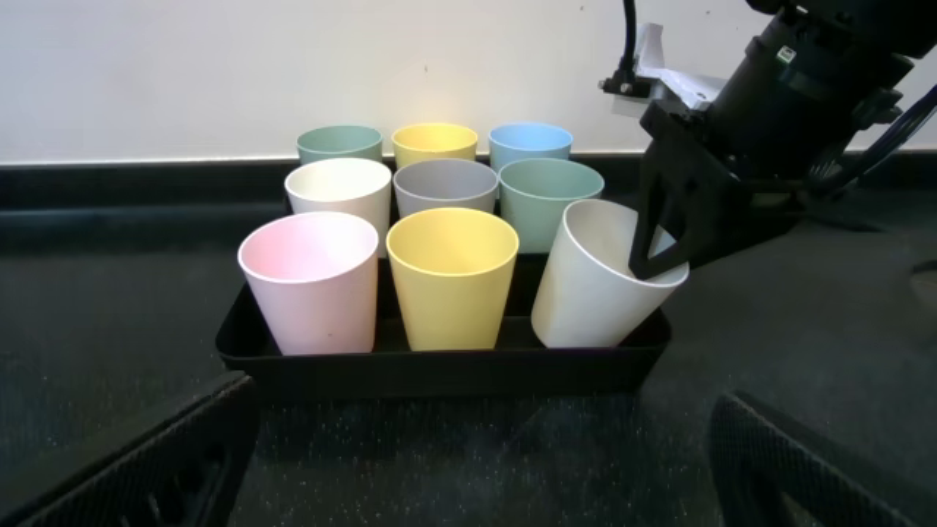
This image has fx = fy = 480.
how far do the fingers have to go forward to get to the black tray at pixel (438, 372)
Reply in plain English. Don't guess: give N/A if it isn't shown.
The black tray at pixel (438, 372): 15.0 cm.
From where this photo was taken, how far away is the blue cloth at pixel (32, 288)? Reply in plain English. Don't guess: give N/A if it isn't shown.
N/A
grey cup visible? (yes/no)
yes
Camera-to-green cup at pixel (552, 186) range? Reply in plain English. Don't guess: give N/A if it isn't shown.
The depth is 39.7 cm.
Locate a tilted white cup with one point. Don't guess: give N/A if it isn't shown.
(600, 286)
